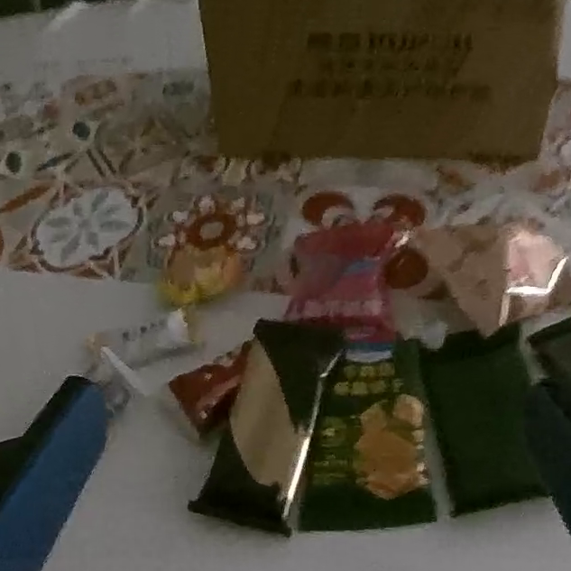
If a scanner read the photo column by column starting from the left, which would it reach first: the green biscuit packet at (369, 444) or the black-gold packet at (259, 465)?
the black-gold packet
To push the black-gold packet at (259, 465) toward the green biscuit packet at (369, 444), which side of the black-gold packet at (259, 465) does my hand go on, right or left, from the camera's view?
left
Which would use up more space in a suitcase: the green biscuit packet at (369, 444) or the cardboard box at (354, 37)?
the cardboard box
